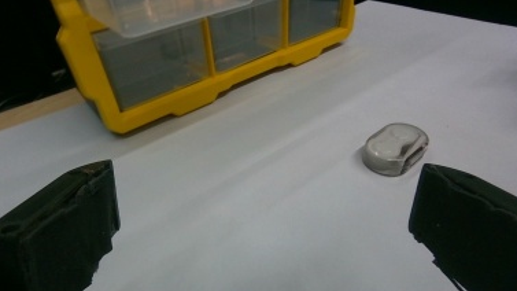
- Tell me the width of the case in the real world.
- 4.3 centimetres.
